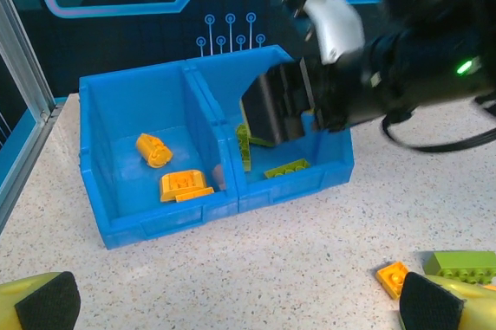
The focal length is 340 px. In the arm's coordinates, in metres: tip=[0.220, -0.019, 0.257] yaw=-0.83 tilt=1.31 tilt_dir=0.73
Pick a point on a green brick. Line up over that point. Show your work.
Green brick: pixel (473, 268)
Going straight down, the gripper lands: below the picture
Error right in the picture ~ 0.237 m
Error up in the picture ~ 0.139 m
Picture right, in the arm's axes = (cos(yaw), sin(yaw)) = (cos(-0.83), sin(-0.83)) = (0.675, -0.738)
Picture up, in the arm's axes = (-sin(yaw), cos(yaw)) = (0.738, 0.675)
Move = error right * picture right + error up * picture up = 0.237 * (0.675, -0.738) + 0.139 * (0.738, 0.675) = (0.263, -0.081) m
Goal = tip + move = (0.220, -0.019) + (0.263, -0.081) = (0.483, -0.100) m
Length of the move = sqrt(0.263**2 + (-0.081)**2) = 0.275 m
Lined up before moving (within 0.02 m)? 0.275 >= 0.02, so no
